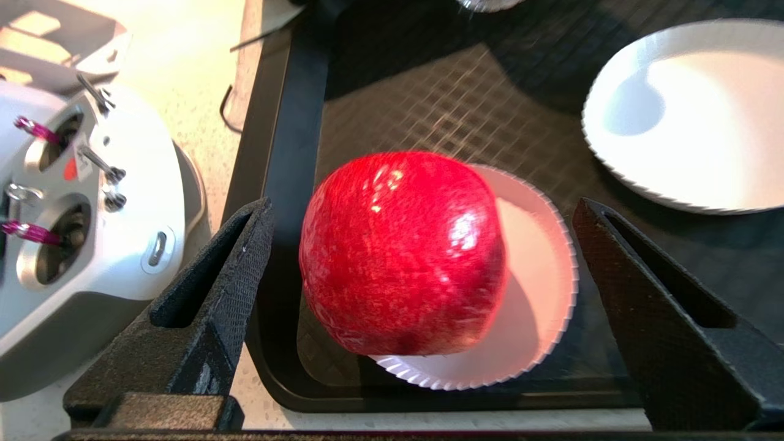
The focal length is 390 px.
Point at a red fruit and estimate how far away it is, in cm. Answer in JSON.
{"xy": [404, 248], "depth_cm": 12.1}
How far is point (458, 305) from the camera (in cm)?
12.3
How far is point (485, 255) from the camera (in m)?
0.126
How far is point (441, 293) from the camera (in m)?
0.121
